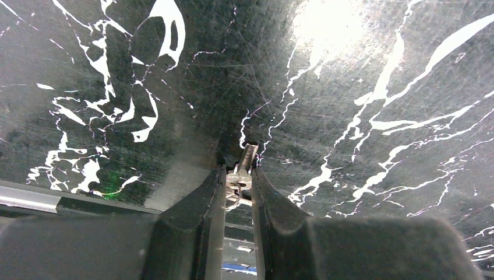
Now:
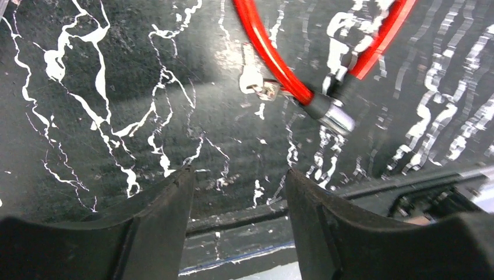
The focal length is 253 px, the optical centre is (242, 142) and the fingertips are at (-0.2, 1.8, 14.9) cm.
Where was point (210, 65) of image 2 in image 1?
out of view
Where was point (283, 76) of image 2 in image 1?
out of view
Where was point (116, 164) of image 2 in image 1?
[323, 158]
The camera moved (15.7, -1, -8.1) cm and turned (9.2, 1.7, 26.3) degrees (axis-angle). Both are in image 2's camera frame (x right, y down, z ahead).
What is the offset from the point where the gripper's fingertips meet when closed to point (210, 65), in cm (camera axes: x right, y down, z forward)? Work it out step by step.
In image 1: out of view, so can't triangulate
Depth ≈ 19.8 cm
Right of the camera = (x - centre x) * depth / focal length = (210 - 242) * 19.8 / 253 = -2.5 cm
Down from the camera = (y - centre y) * depth / focal length = (65 - 142) * 19.8 / 253 = -6.0 cm
From the fingertips = (right, down, depth) - fingertips = (-2.5, -6.0, 19.8) - (-0.2, 1.8, 14.9) = (-2.3, -7.8, 4.9) cm
Between the fingers? no
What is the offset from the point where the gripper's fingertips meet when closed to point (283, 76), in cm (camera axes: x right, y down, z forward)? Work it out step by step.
In image 1: out of view, so can't triangulate
Depth ≈ 20.8 cm
Right of the camera = (x - centre x) * depth / focal length = (283 - 242) * 20.8 / 253 = 3.4 cm
Down from the camera = (y - centre y) * depth / focal length = (76 - 142) * 20.8 / 253 = -5.4 cm
From the fingertips = (right, down, depth) - fingertips = (3.4, -5.4, 20.8) - (-0.2, 1.8, 14.9) = (3.6, -7.2, 5.9) cm
Between the fingers? no
